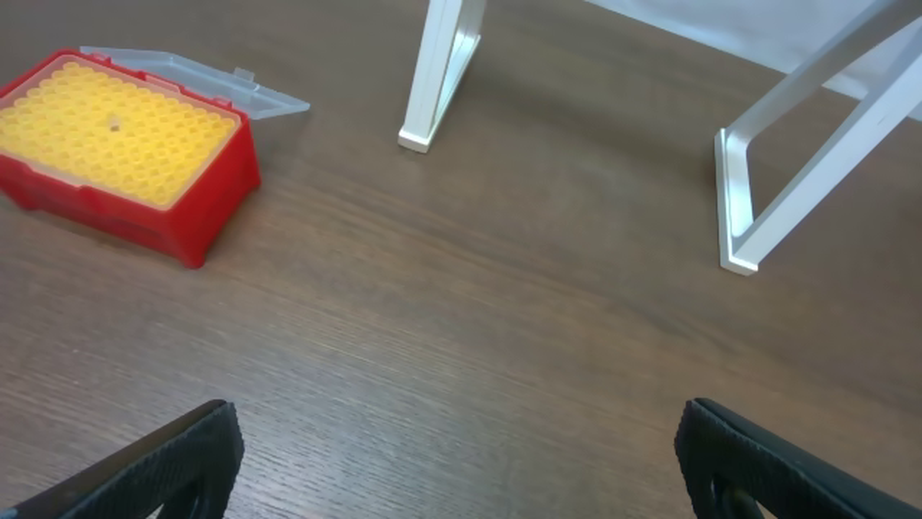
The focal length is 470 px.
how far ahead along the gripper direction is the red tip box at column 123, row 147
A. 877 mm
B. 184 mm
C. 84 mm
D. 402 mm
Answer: B
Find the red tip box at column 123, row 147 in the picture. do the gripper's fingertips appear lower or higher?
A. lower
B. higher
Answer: A
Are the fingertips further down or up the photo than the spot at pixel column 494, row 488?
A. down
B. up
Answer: B
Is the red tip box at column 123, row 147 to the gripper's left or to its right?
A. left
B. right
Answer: A
